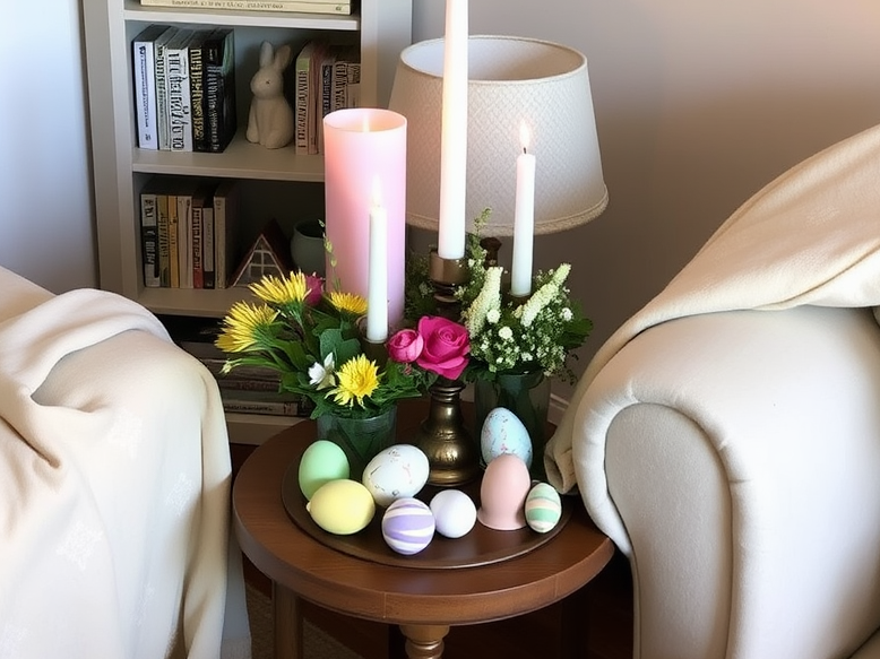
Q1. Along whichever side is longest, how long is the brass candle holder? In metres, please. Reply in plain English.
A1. The maximum extent of the brass candle holder is roughly 0.25 m.

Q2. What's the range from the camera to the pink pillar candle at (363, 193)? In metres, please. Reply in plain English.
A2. The distance between the lens and the pink pillar candle at (363, 193) is 2.28 m.

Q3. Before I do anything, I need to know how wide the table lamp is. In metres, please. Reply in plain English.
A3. Width-wise, the table lamp comes in at 0.29 m.

